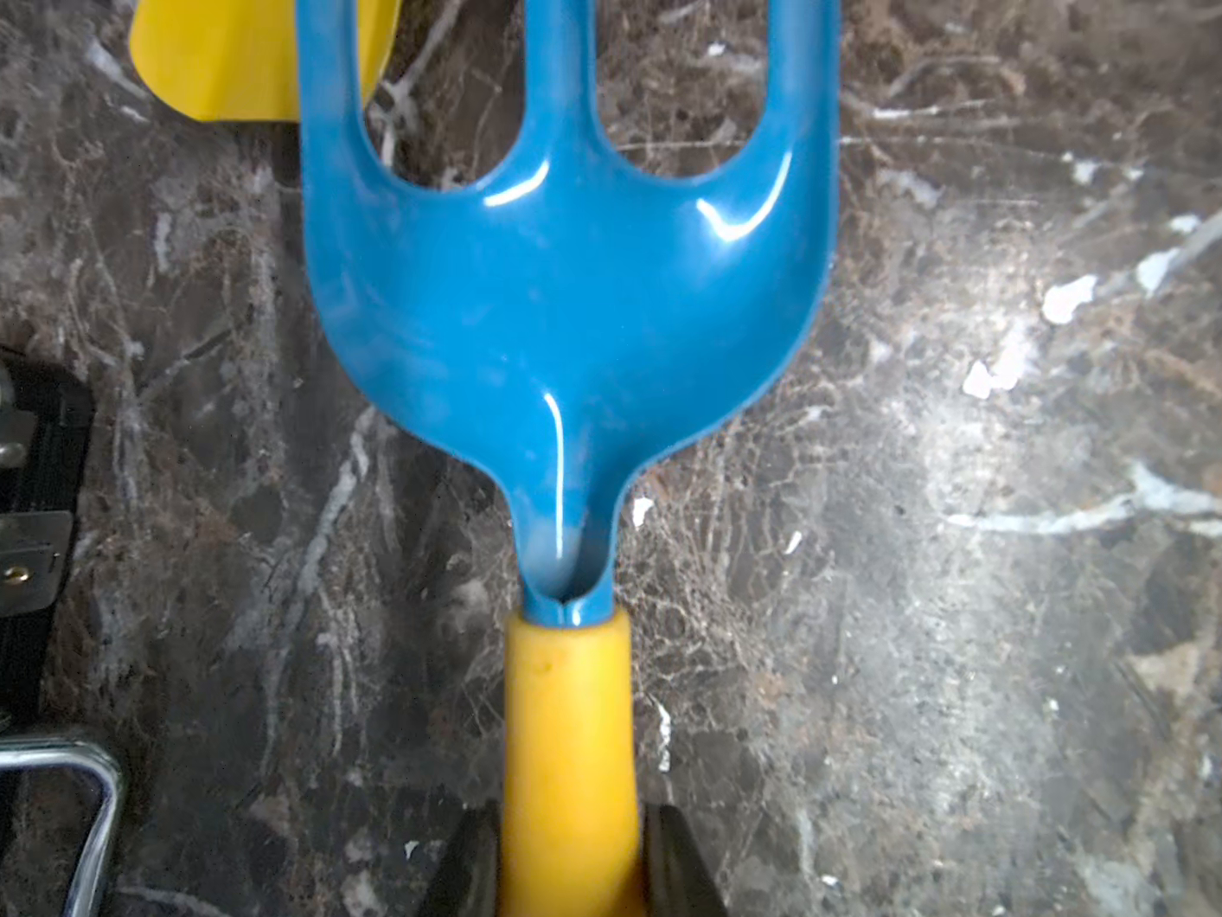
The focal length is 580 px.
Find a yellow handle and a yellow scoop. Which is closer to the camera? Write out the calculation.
Yellow handle: at (572, 874), depth ~ 7.3 cm
Yellow scoop: at (214, 52), depth ~ 14.6 cm
Comparison: 7.3 < 14.6
Closer to the camera: yellow handle
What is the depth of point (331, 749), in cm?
17.4
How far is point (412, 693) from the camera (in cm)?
17.0
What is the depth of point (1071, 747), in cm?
14.6
